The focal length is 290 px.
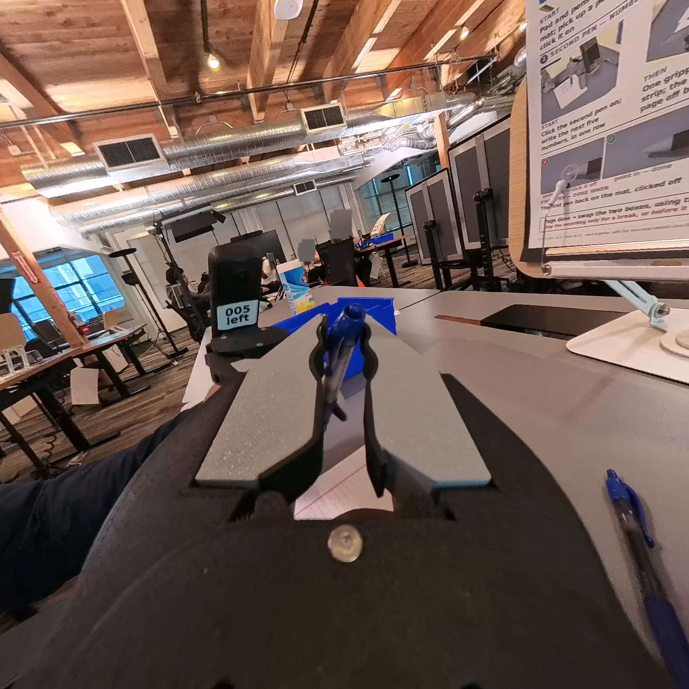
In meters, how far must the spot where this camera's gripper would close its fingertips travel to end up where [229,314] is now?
0.169

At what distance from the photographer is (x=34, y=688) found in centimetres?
3.8

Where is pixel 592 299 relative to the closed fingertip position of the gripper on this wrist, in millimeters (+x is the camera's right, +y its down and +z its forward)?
(435, -65, 355)

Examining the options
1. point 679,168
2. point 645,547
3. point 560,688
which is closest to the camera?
point 560,688

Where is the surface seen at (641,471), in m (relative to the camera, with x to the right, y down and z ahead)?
(0.223, 0.095, 0.216)

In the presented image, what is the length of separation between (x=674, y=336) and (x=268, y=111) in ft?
18.736

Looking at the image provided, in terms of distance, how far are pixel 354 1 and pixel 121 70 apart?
2727mm

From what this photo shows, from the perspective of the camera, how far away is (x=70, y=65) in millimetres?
2927

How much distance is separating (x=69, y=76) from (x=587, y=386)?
5.071m

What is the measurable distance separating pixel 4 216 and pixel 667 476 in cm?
602.5

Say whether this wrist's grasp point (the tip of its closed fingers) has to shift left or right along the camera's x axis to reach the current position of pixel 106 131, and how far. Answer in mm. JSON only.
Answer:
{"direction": "left", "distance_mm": 3224}

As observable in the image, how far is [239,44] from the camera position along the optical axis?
3402 millimetres

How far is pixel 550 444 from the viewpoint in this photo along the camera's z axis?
262 millimetres

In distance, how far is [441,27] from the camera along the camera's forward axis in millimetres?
3778

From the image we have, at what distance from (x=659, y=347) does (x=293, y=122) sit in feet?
16.847

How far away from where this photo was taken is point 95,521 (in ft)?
1.011

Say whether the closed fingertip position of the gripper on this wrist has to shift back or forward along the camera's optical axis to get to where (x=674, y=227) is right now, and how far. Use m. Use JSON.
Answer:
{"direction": "forward", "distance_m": 0.088}

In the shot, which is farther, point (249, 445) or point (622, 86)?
point (622, 86)

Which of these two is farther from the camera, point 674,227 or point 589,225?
point 589,225

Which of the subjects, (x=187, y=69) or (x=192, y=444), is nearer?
(x=192, y=444)

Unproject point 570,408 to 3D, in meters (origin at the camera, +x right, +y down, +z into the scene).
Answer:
(0.230, 0.065, 0.295)

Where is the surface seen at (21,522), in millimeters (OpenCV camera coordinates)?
(-340, 187, 304)

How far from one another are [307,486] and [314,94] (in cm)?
602.6

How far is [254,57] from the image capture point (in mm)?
3584

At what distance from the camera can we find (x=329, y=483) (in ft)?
0.969

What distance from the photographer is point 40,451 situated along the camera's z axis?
2.849 m

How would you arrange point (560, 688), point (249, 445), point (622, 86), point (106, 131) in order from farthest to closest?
point (106, 131) > point (622, 86) > point (249, 445) > point (560, 688)
